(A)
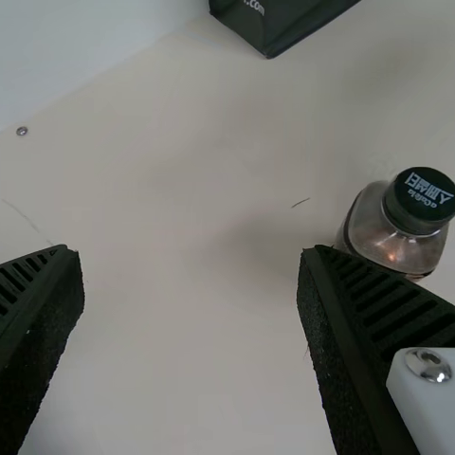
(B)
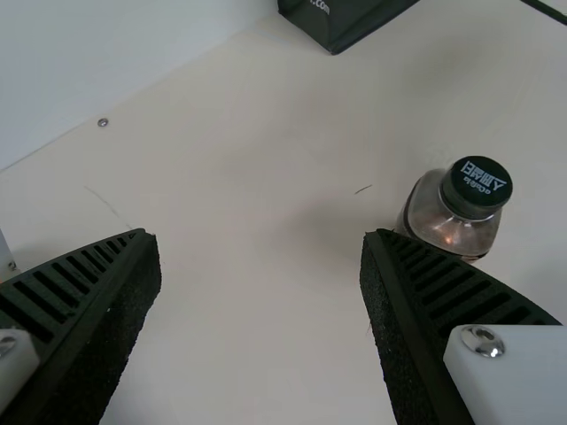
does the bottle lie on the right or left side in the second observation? right
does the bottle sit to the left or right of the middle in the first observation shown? right
